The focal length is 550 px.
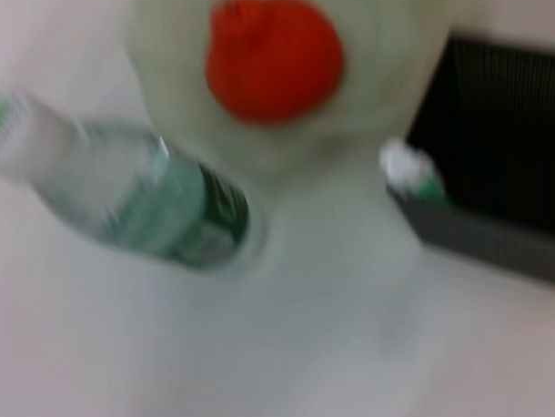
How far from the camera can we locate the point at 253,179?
1.147ft

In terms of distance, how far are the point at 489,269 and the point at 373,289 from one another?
60mm

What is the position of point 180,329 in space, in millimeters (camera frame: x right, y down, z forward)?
(-59, 74, 338)

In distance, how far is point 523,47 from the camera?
226 millimetres

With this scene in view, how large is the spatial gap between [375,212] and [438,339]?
0.076 meters

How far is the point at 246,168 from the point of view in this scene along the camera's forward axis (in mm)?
354

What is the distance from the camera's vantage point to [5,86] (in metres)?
0.468

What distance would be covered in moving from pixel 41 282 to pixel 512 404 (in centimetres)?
30.5

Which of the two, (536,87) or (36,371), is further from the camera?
(36,371)

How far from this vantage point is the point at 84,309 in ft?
1.208

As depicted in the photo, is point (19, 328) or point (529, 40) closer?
point (529, 40)

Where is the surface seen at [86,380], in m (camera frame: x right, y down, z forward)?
(-0.120, 0.108, 0.352)

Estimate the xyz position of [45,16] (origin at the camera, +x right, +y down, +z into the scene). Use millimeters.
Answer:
(-200, -165, 479)

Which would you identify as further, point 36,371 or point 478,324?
point 36,371

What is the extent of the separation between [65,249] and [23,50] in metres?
0.198

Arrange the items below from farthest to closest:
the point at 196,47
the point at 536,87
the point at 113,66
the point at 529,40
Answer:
the point at 113,66, the point at 196,47, the point at 529,40, the point at 536,87

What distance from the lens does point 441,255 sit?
0.961ft

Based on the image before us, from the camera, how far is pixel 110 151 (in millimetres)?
230

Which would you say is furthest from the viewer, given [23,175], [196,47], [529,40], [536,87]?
[196,47]

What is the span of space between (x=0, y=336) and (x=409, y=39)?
336mm

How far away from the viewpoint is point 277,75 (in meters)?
0.310

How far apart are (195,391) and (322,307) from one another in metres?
0.090

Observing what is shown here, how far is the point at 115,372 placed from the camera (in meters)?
0.346
